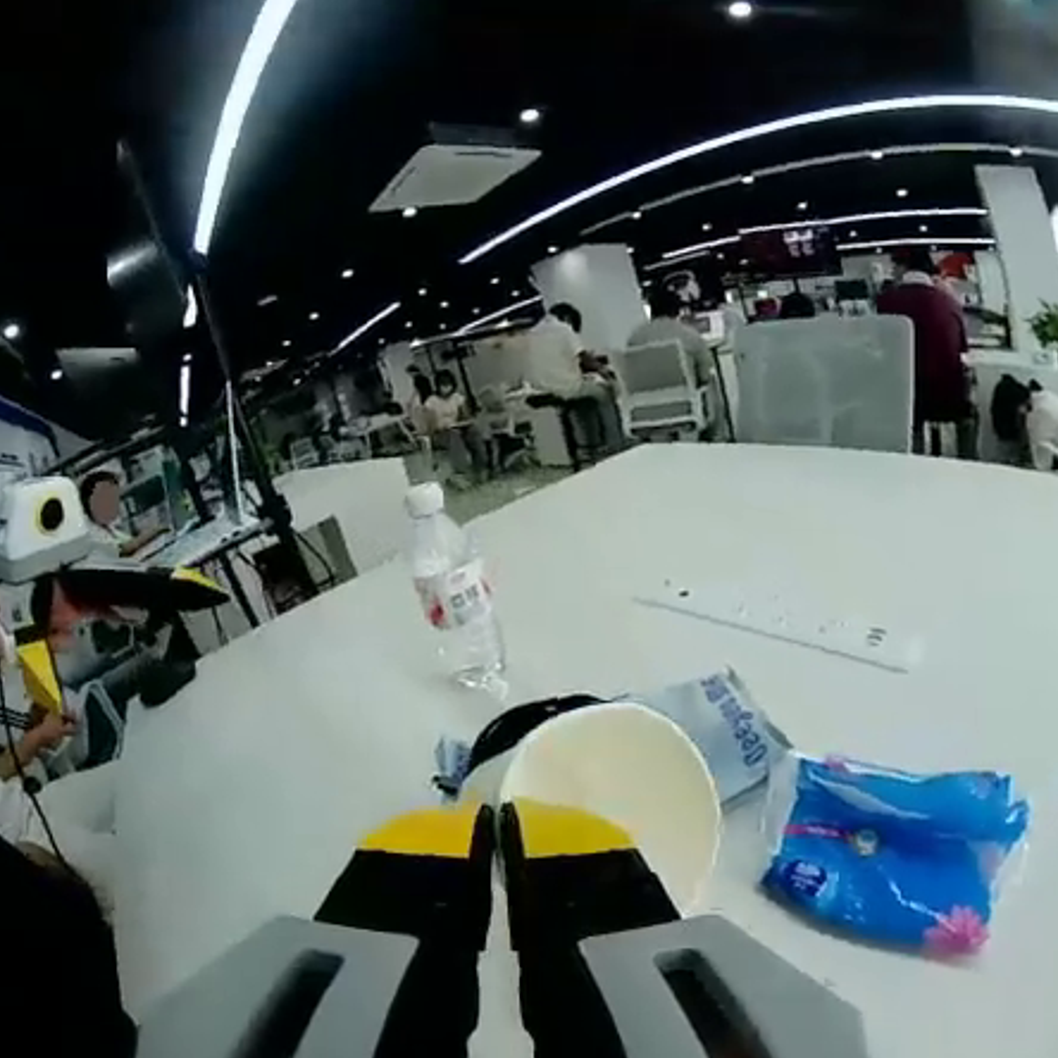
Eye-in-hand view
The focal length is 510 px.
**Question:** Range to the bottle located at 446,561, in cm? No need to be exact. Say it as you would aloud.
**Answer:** forty-one centimetres

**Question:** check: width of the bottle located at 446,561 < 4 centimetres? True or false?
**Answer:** false

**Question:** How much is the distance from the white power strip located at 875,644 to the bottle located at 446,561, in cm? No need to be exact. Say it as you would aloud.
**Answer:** thirty-seven centimetres

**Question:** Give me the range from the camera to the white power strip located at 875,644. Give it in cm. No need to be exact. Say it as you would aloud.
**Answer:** thirty-three centimetres

